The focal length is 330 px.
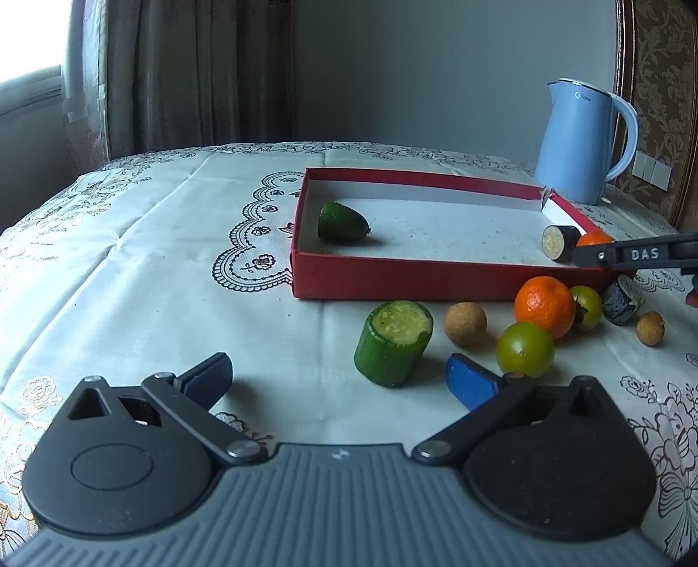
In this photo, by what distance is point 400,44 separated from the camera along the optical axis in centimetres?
97.9

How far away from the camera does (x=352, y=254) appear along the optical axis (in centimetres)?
25.8

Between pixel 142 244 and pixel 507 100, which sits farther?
pixel 507 100

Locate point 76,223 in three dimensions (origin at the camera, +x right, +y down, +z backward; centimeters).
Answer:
(-32.7, -6.6, -30.3)

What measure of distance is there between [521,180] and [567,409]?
576 mm

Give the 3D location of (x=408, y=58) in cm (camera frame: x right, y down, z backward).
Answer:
(25.7, -81.9, -100.0)

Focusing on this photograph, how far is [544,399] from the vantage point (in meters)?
0.080

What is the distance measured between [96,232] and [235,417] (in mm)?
289

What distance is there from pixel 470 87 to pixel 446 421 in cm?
122.2

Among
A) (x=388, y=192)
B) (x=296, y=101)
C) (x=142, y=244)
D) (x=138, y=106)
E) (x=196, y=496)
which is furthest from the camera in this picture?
(x=296, y=101)

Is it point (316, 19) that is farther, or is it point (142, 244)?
point (316, 19)

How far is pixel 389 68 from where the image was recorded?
1.043 meters

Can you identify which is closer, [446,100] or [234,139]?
[234,139]

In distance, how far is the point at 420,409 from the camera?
0.143 m

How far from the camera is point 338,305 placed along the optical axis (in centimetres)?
20.8

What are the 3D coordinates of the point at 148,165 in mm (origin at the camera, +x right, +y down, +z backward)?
(-341, -198, -482)

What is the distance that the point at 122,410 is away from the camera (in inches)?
2.68

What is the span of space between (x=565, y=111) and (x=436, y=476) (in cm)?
65.4

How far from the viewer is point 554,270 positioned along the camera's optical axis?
0.195 meters

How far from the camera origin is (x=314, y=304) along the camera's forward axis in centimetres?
21.0

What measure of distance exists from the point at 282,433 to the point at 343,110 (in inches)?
50.60

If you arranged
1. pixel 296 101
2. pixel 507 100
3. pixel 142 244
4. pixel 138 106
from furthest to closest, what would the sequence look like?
pixel 296 101 > pixel 507 100 > pixel 138 106 > pixel 142 244

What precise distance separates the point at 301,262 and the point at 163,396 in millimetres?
125
